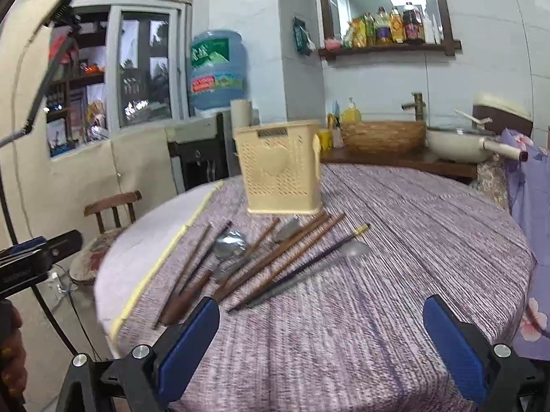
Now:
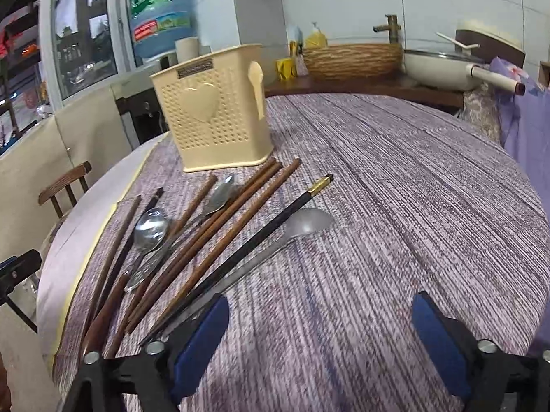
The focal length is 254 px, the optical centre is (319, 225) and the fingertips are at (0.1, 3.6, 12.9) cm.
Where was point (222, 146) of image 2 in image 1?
[285, 197]
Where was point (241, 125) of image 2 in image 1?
[302, 182]
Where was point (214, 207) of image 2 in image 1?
[281, 238]
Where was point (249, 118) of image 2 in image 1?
[309, 178]
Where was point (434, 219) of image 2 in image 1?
[441, 252]
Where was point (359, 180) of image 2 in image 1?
[388, 228]
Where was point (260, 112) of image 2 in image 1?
[317, 174]
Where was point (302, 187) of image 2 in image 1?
[347, 231]
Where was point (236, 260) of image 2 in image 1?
[303, 267]
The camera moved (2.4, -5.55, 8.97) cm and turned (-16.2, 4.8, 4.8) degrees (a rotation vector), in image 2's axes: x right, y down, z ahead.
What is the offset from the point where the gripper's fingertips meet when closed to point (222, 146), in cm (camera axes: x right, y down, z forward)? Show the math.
Same point in image 1: (285, 197)
Lens distortion: too large to triangulate
Depth by eye ≈ 29.8 cm
Right of the camera ≈ -12.5 cm
Down from the camera ≈ -10.1 cm
From the fingertips = (right, down, depth) - fingertips = (-12.5, -10.1, 29.8) - (0.1, 3.6, 12.9) = (-12.6, -13.7, 16.9) cm
Between the fingers? no
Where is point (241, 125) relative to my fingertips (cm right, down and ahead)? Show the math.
Same point in image 1: (302, 182)
Lens distortion: too large to triangulate
Depth by eye ≈ 27.8 cm
Right of the camera ≈ -9.4 cm
Down from the camera ≈ -12.0 cm
From the fingertips = (right, down, depth) - fingertips = (-9.4, -12.0, 27.8) - (0.1, 3.6, 12.9) = (-9.5, -15.6, 14.9) cm
Between the fingers? no
